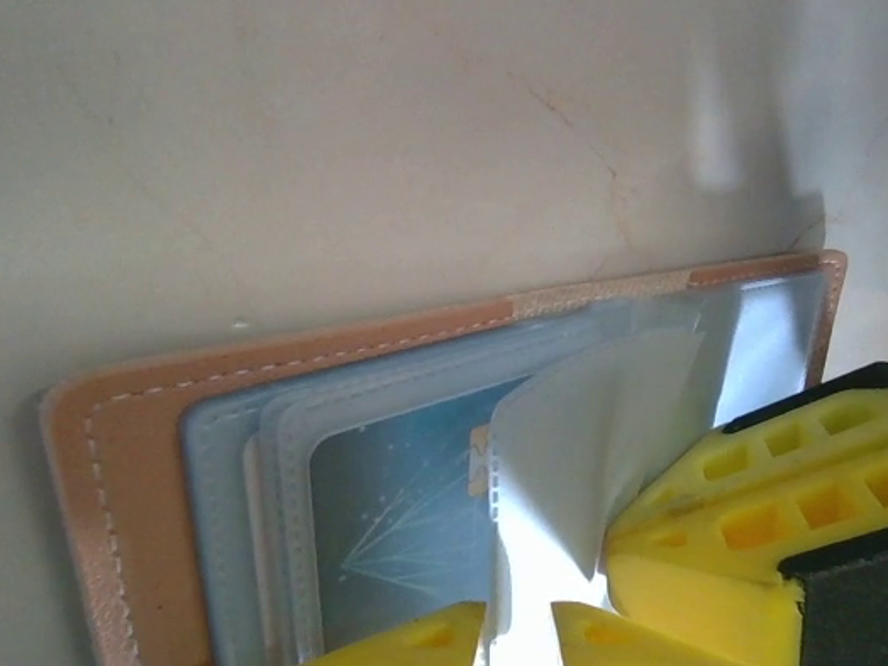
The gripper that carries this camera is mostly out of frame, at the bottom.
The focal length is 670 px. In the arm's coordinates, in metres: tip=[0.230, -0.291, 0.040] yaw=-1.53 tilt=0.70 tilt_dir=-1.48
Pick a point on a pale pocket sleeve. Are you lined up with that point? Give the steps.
Pale pocket sleeve: at (602, 422)
Spot straight below the gripper: (449, 575)
Offset right in the image ≈ 0.035 m
Offset up in the image ≈ 0.016 m
Image right, in the arm's axes = (cos(yaw), sin(yaw)) = (cos(-1.53), sin(-1.53)) = (0.041, -0.999)
Image up, in the arm's axes = (-sin(yaw), cos(yaw)) = (0.999, 0.041)
Move = offset right × image right + offset up × image up = 0.035 × (0.041, -0.999) + 0.016 × (0.999, 0.041) = (0.017, -0.034) m
Goal = tip + move = (0.230, -0.291) + (0.017, -0.034) = (0.247, -0.325) m
Distance to move = √(0.017² + (-0.034)²) = 0.038 m
Lined up (within 0.02 m)? 0.038 ≥ 0.02, so no
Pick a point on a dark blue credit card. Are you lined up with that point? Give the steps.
Dark blue credit card: at (388, 524)
Spot straight below the gripper: (449, 575)
Offset right in the image ≈ -0.009 m
Offset up in the image ≈ 0.013 m
Image right, in the arm's axes = (cos(yaw), sin(yaw)) = (cos(-1.53), sin(-1.53)) = (0.041, -0.999)
Image up, in the arm's axes = (-sin(yaw), cos(yaw)) = (0.999, 0.041)
Move = offset right × image right + offset up × image up = -0.009 × (0.041, -0.999) + 0.013 × (0.999, 0.041) = (0.013, 0.010) m
Goal = tip + move = (0.230, -0.291) + (0.013, 0.010) = (0.243, -0.281) m
Distance to move = √(0.013² + 0.010²) = 0.016 m
Lined up (within 0.02 m)? 0.016 < 0.02, so yes
